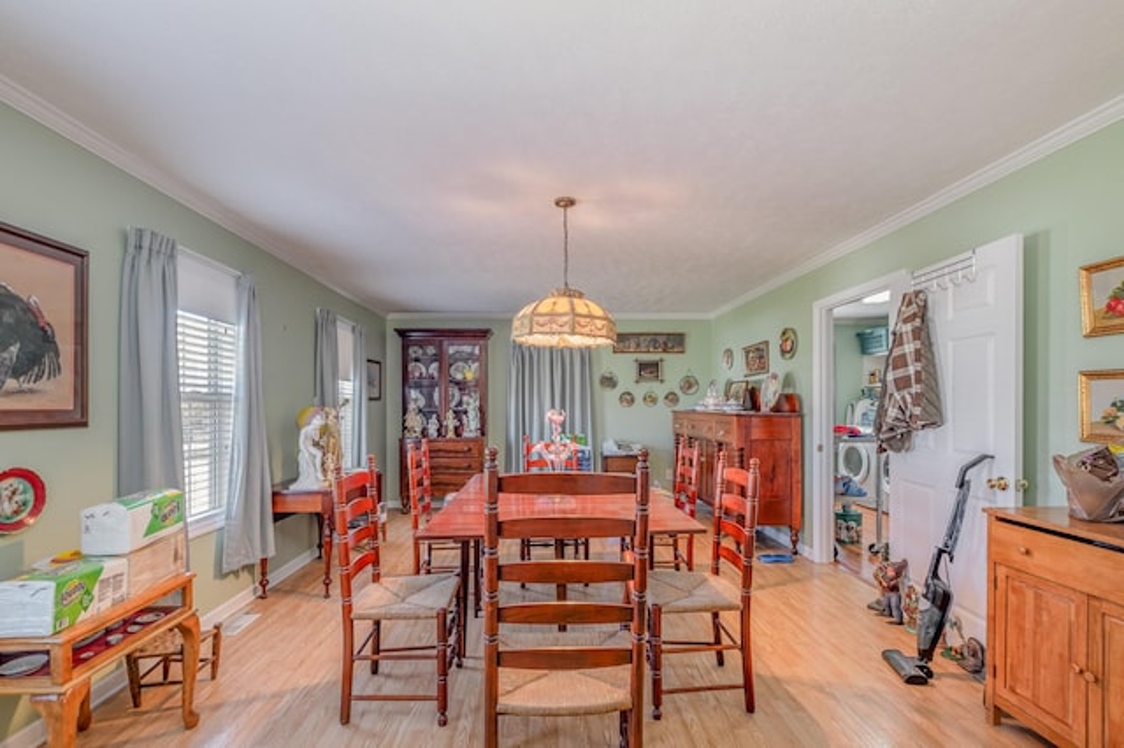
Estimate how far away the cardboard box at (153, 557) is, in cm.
214.3
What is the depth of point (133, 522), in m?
2.000
